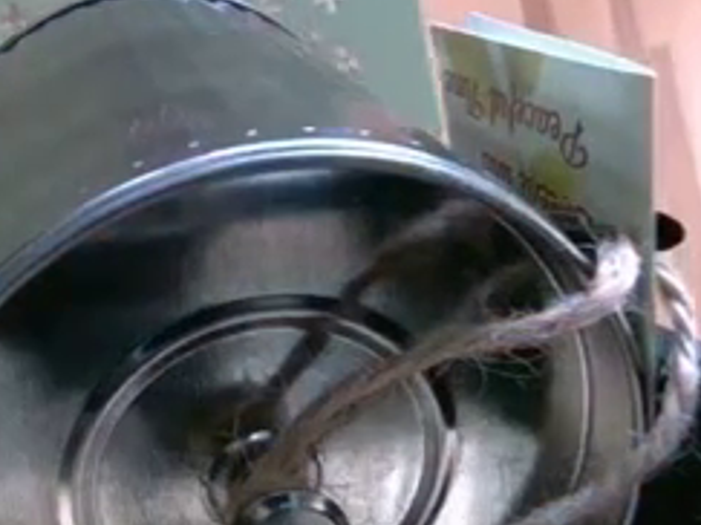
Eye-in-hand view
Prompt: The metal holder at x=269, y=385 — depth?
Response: 0.088m

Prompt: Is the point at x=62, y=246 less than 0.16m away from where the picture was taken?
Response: yes

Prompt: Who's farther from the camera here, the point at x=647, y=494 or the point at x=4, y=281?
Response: the point at x=647, y=494

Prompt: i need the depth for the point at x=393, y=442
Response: 0.094m

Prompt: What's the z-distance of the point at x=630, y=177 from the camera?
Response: 0.091m

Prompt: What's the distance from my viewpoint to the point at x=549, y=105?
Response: 0.097m

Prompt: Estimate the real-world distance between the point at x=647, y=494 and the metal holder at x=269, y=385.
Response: 0.040m

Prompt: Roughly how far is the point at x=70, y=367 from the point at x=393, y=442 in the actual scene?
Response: 0.032m

